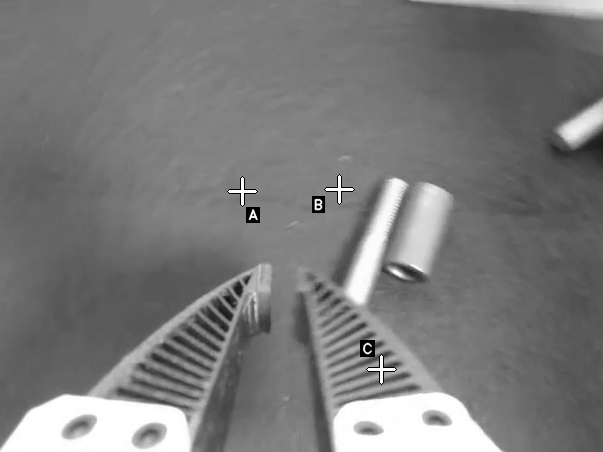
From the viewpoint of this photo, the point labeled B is 7 in away.
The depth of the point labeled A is 7 in.
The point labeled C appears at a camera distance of 3 in.
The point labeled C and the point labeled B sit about 4 in from each other.
